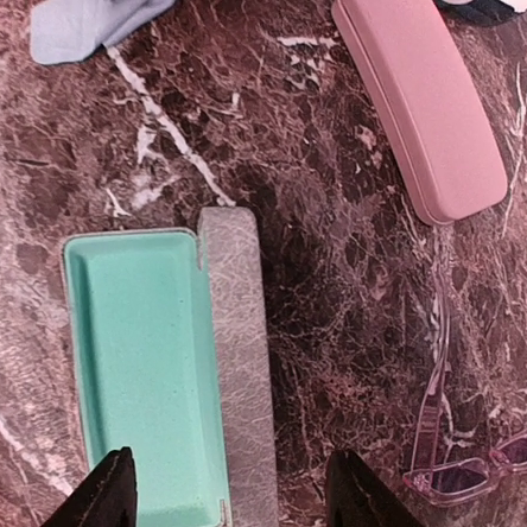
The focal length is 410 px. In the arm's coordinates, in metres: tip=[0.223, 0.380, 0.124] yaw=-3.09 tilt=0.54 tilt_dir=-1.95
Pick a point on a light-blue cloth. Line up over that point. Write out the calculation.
Light-blue cloth: pixel (94, 14)
Where the gripper would land: (179, 376)
Offset right in the picture ≈ -0.051 m
Offset up in the picture ≈ 0.193 m
Picture right, in the arm's axes = (cos(yaw), sin(yaw)) = (cos(-3.09), sin(-3.09)) = (-0.999, -0.052)
Picture up, in the arm's axes = (-sin(yaw), cos(yaw)) = (0.052, -0.999)
Move = offset right × picture right + offset up × picture up = -0.051 × (-0.999, -0.052) + 0.193 × (0.052, -0.999) = (0.061, -0.190) m
New position = tip + move = (0.223, 0.380) + (0.061, -0.190) = (0.284, 0.190) m
Length of the move = √(0.061² + (-0.190)²) = 0.200 m
Lined up before moving (within 0.02 m)? 0.200 ≥ 0.02, so no
